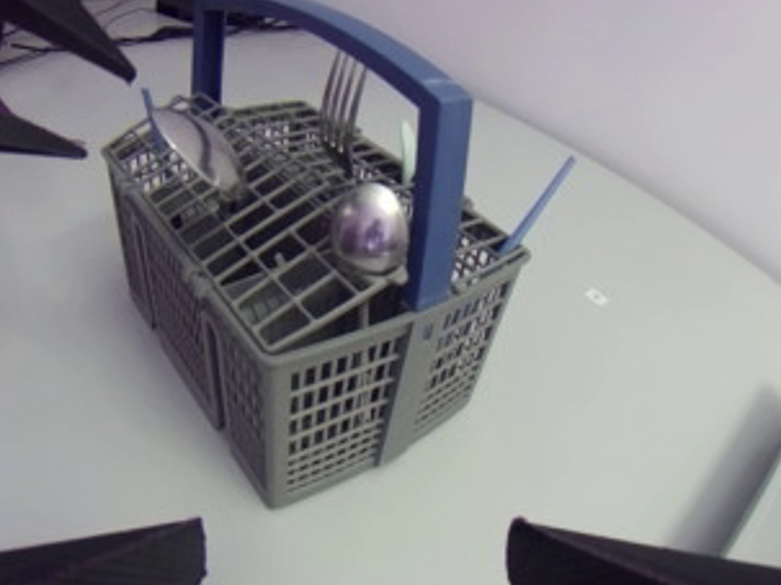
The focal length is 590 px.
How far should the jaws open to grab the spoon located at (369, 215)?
2.8 cm.
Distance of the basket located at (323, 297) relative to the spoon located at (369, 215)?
3.7 cm.
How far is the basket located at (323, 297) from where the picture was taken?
22.2 cm.
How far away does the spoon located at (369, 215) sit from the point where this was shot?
20.5 cm.
